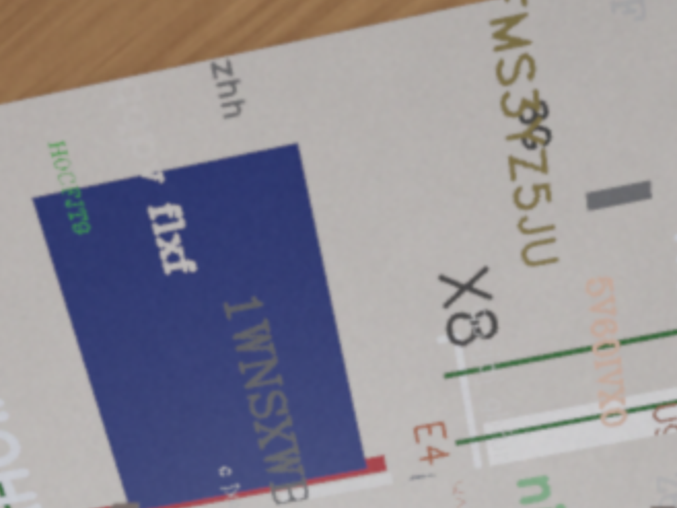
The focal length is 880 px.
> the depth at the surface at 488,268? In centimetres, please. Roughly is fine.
about 18 cm
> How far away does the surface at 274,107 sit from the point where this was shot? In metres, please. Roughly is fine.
about 0.17 m
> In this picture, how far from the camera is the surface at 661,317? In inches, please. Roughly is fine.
about 7 in
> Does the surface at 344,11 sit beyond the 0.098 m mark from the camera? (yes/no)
yes
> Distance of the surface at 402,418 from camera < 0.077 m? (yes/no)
no
